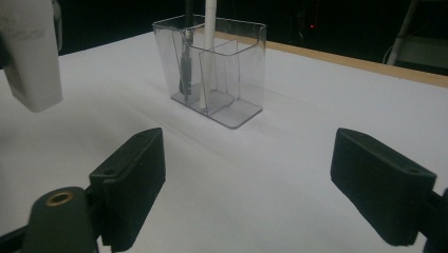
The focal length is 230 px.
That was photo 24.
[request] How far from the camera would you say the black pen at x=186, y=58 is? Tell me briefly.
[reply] Maybe 25.5 centimetres.
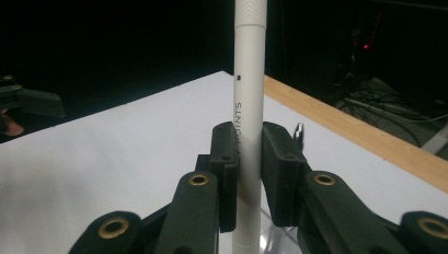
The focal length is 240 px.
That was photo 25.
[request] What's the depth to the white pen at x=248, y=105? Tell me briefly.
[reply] Roughly 8.4 centimetres from the viewpoint.
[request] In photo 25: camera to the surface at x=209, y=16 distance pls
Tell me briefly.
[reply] Close to 73.1 centimetres.
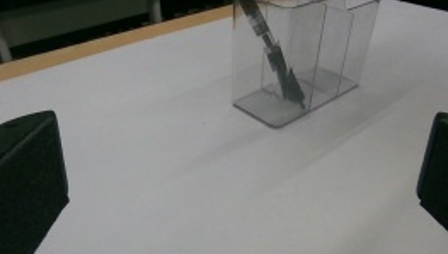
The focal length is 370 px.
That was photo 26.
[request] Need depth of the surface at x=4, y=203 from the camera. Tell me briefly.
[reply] I'd estimate 6.5 centimetres.
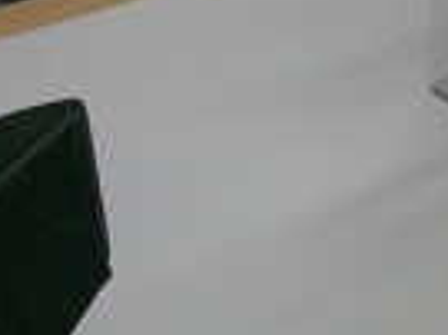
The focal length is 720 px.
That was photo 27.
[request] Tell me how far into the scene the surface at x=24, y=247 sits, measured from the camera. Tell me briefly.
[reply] The surface at x=24, y=247 sits about 7.8 centimetres away.
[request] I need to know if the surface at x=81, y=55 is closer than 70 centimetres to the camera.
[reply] yes
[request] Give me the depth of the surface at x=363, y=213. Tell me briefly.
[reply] The surface at x=363, y=213 sits about 27.2 centimetres away.
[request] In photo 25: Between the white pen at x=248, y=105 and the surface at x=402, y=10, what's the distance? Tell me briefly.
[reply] That's roughly 112.4 centimetres.
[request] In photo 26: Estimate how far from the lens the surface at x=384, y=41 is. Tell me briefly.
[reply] Roughly 48.0 centimetres from the viewpoint.
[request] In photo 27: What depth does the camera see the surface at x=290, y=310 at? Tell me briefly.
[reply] Maybe 24.0 centimetres.
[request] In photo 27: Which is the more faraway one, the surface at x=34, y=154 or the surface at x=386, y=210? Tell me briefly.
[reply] The surface at x=386, y=210, it's more distant.
